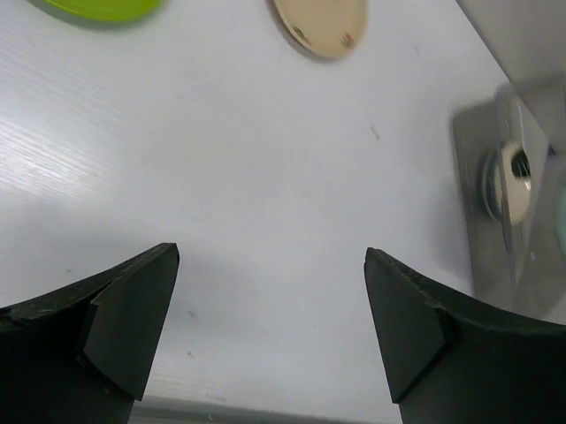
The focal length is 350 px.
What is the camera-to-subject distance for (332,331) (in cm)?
45.0

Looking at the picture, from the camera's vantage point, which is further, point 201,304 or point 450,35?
point 450,35

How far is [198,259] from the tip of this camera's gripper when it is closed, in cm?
21.2

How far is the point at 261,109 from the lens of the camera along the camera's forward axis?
378 millimetres

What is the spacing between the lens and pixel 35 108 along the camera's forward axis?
266 mm

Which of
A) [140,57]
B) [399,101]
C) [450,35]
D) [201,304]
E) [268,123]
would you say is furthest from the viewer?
[450,35]

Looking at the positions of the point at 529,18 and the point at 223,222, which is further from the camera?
the point at 529,18

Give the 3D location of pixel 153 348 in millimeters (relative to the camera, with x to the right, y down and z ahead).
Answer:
(-48, 49, 126)

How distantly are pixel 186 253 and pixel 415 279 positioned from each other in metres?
0.270

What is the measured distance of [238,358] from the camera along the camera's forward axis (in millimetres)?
374

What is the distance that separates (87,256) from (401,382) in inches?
10.81

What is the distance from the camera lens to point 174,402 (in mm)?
338

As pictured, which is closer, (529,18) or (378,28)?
(378,28)

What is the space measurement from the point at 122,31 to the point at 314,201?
260 mm

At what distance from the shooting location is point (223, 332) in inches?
14.30

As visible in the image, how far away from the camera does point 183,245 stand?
336 mm

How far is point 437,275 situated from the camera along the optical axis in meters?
0.578

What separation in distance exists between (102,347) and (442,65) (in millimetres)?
635

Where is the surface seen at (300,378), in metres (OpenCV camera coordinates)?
(0.021, 0.200, 0.423)

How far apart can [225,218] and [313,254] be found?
12.5 centimetres

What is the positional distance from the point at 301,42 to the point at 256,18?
0.054m

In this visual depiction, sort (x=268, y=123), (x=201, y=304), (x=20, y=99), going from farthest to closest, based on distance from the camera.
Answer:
(x=268, y=123) → (x=201, y=304) → (x=20, y=99)

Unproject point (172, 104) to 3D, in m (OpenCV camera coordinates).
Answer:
(-0.103, -0.104, 0.324)

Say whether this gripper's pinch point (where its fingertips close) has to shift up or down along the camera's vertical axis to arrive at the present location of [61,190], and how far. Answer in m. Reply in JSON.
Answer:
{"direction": "up", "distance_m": 0.037}

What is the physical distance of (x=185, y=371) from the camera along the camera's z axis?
1.122 feet

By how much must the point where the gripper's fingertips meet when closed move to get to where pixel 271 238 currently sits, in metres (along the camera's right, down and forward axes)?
(-0.008, 0.010, 0.242)

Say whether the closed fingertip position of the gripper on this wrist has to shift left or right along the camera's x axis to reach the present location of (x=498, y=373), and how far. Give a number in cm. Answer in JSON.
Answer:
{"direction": "right", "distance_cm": 4.2}
